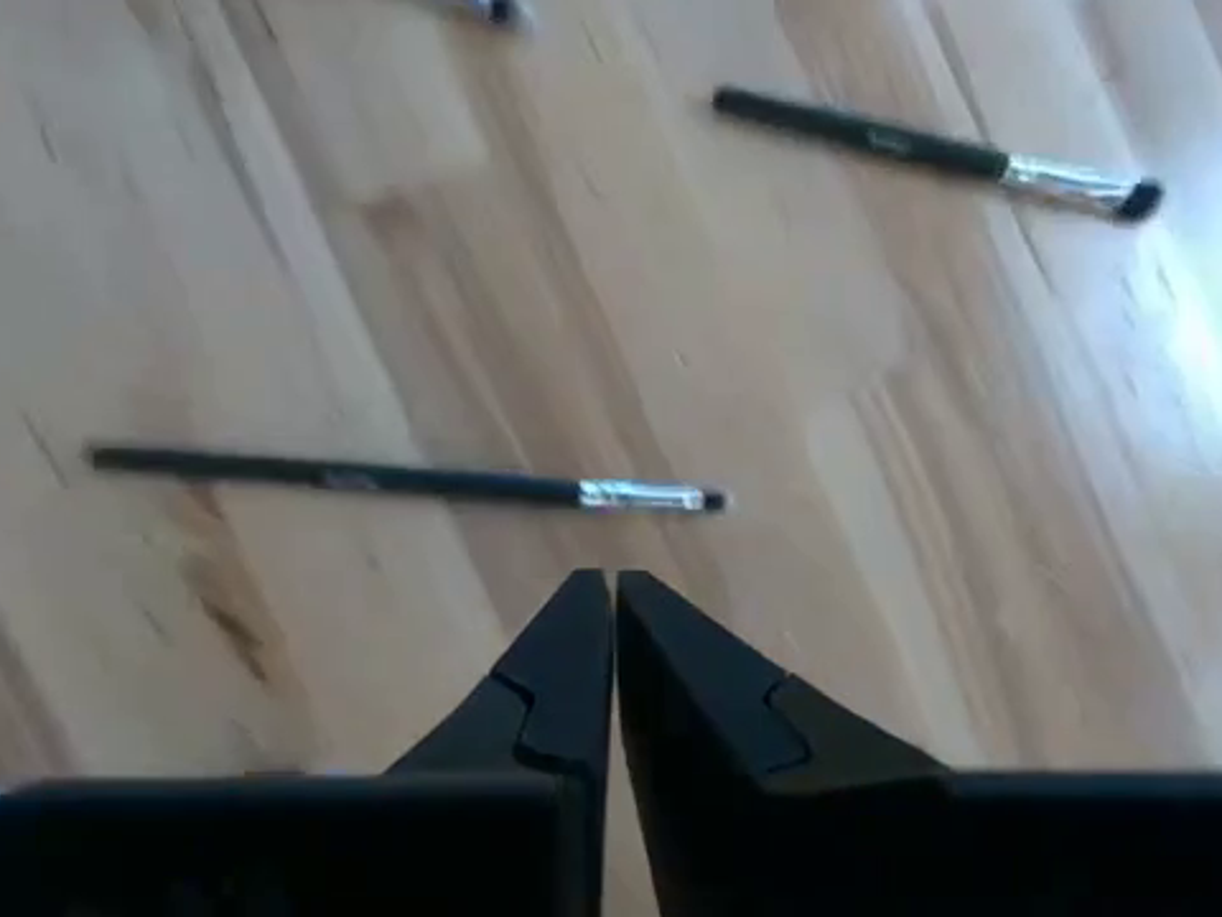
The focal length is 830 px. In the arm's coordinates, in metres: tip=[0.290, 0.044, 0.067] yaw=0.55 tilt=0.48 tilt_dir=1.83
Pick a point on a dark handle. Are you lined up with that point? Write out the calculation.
Dark handle: at (877, 138)
Where the gripper would land: (537, 575)
Gap right in the picture ≈ 0.090 m
Gap up in the picture ≈ 0.114 m
Picture right, in the arm's axes = (cos(yaw), sin(yaw)) = (cos(0.55), sin(0.55)) = (0.853, 0.523)
Picture up, in the arm's axes = (-sin(yaw), cos(yaw)) = (-0.523, 0.853)
Move = gap right × picture right + gap up × picture up = 0.090 × (0.853, 0.523) + 0.114 × (-0.523, 0.853) = (0.017, 0.144) m
Goal = tip + move = (0.290, 0.044) + (0.017, 0.144) = (0.307, 0.188) m
Length of the move = √(0.017² + 0.144²) = 0.145 m
Lined up (within 0.02 m)? 0.145 ≥ 0.02, so no
